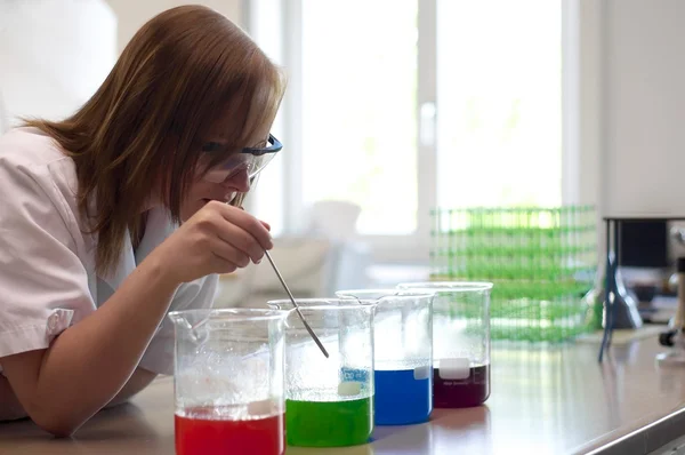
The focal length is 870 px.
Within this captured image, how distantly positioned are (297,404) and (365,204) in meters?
3.41

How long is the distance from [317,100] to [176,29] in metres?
3.32

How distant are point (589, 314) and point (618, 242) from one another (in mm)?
218

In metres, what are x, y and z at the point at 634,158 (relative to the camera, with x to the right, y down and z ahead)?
(1.08, -0.26, 3.24)

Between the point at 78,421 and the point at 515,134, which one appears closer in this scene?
the point at 78,421

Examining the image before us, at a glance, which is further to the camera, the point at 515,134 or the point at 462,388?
the point at 515,134

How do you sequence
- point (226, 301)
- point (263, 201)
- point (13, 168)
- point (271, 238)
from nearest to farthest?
1. point (271, 238)
2. point (13, 168)
3. point (226, 301)
4. point (263, 201)

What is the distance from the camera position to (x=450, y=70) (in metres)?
3.99

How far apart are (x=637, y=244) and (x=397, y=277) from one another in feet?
5.21

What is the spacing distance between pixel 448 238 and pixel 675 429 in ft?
2.81

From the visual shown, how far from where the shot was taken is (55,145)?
3.55 feet

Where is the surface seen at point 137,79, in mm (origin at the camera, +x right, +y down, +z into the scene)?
(-258, -186, 1097)

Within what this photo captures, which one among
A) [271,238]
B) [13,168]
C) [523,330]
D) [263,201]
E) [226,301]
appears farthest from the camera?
[263,201]

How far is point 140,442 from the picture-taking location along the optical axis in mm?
935

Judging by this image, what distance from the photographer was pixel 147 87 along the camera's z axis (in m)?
1.09

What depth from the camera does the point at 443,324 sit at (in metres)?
1.13

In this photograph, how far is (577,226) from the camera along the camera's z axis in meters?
1.81

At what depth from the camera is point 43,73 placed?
2.40 meters

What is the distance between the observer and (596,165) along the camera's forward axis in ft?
10.8

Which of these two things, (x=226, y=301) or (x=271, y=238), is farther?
(x=226, y=301)

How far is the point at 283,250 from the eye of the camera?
3.65 m

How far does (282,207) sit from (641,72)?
1.91 metres

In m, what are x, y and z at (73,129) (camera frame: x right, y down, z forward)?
(-0.35, -0.13, 1.14)
